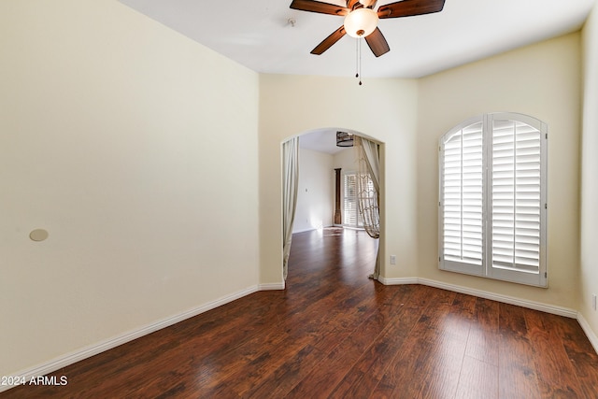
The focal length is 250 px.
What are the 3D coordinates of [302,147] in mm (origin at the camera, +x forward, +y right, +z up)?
(8945, 119, 1896)

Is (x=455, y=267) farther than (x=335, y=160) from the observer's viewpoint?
No

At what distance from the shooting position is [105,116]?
2.09 metres

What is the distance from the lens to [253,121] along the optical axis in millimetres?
3359

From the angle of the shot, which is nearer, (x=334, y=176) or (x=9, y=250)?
(x=9, y=250)

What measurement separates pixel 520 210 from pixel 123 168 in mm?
4117

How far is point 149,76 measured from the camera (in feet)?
7.76

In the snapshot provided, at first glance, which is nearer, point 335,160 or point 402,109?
point 402,109

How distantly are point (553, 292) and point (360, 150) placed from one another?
280cm

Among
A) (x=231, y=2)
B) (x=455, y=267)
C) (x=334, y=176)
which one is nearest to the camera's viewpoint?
(x=231, y=2)

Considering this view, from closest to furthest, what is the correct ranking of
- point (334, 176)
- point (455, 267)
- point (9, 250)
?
point (9, 250) < point (455, 267) < point (334, 176)

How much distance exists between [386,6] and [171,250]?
281cm

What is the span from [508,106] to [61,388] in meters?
4.82

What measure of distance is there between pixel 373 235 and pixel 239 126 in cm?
284

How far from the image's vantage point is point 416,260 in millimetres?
3596

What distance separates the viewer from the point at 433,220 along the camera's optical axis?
3432 mm

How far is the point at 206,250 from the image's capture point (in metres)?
2.84

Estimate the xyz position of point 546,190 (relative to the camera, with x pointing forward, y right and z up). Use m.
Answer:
(2.64, 2.65, 0.10)

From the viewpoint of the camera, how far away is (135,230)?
7.48 feet

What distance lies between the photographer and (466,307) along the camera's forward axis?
2.84 metres

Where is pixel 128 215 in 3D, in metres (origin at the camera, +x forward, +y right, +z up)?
(2.23, -1.54, -0.14)

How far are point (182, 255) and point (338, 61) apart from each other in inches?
114

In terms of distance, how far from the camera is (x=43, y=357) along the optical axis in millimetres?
1809
